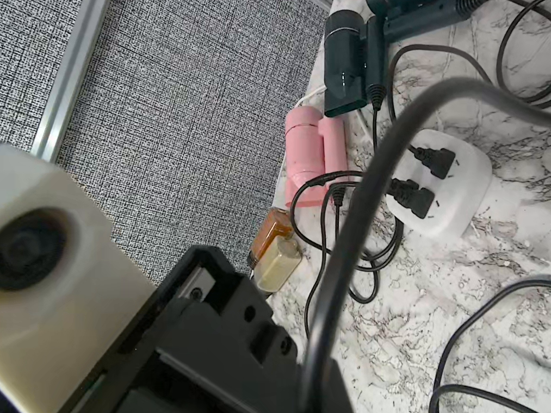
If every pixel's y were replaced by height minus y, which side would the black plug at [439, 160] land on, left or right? right
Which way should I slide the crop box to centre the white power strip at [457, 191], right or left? right
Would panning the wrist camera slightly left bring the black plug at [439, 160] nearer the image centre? no
